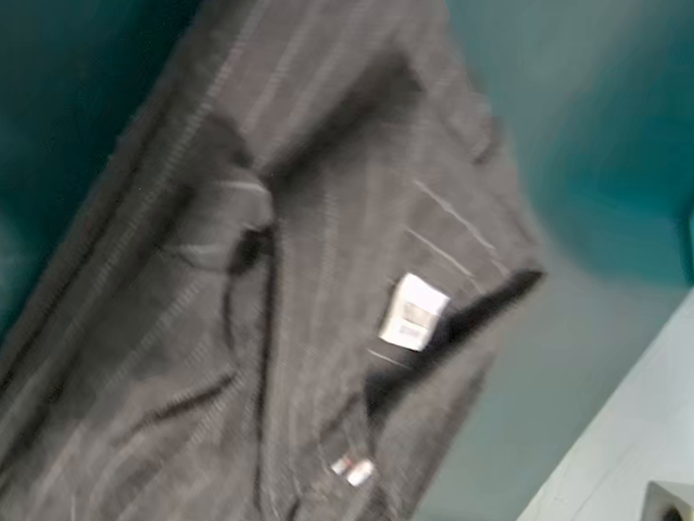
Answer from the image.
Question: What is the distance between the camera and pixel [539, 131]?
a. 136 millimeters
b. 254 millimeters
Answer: b. 254 millimeters

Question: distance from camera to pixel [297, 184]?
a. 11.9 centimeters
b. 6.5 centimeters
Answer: a. 11.9 centimeters

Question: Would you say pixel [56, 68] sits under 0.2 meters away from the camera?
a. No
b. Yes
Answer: b. Yes

